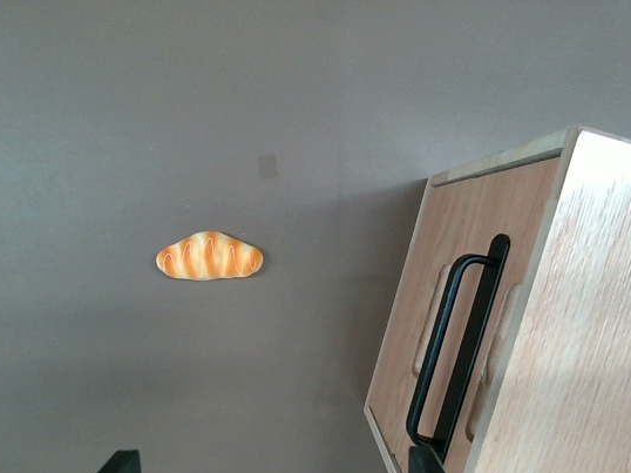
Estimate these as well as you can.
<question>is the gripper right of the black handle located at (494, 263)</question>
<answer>no</answer>
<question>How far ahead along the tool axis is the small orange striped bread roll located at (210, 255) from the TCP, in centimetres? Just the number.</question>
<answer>42.6</answer>
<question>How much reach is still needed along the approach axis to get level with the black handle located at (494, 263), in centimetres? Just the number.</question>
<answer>20.8</answer>
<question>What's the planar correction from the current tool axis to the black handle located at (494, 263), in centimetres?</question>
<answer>right by 16.4, up by 3.8</answer>
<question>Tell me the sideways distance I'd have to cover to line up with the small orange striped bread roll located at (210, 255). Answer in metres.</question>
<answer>left by 0.107</answer>
